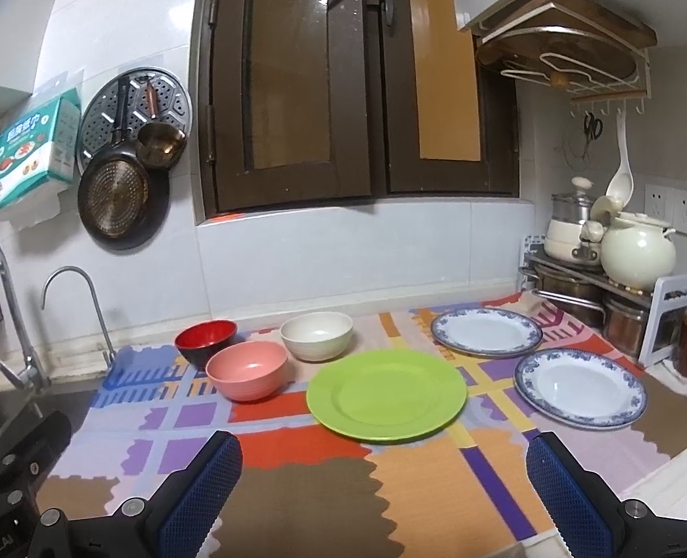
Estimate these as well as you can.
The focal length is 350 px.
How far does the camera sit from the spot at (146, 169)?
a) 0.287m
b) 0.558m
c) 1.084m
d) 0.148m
b
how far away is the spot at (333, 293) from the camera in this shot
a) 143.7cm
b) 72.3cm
b
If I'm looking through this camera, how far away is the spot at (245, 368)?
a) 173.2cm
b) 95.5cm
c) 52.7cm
c
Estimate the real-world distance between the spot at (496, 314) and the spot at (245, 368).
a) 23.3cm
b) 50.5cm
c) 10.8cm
b
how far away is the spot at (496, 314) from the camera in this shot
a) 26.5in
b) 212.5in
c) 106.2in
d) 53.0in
a
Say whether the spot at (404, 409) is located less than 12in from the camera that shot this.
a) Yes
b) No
b
